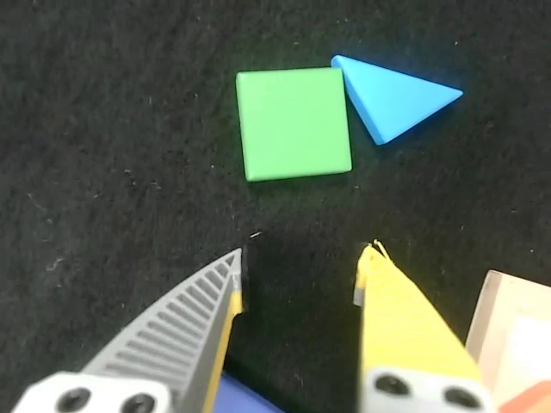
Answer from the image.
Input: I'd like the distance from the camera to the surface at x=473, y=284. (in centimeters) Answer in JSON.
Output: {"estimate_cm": 15.1}
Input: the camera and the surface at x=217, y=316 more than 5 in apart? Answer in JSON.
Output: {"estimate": false}
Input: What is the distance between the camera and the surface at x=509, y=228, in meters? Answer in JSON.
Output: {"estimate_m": 0.153}
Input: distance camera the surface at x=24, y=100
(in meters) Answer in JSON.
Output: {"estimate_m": 0.130}
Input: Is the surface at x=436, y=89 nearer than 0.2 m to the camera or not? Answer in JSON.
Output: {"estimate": true}
